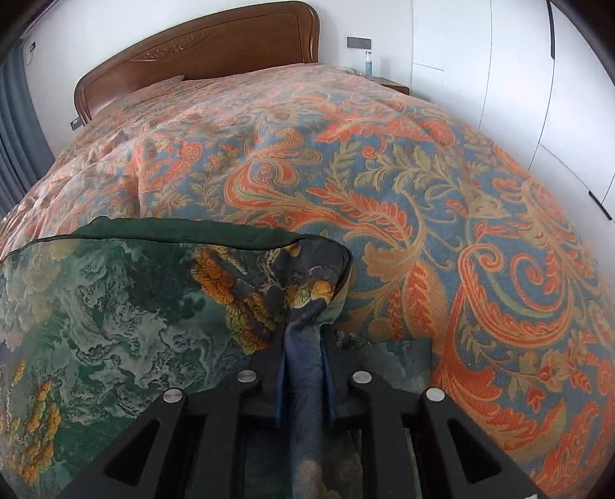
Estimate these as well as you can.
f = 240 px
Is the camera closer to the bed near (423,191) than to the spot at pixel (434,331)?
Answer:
No.
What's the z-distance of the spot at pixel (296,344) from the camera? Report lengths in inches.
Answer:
Roughly 3.6in.
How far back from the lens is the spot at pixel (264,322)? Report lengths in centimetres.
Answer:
Roughly 11.2cm.
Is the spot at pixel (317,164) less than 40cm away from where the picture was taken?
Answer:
Yes.
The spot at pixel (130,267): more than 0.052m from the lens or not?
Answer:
Yes.
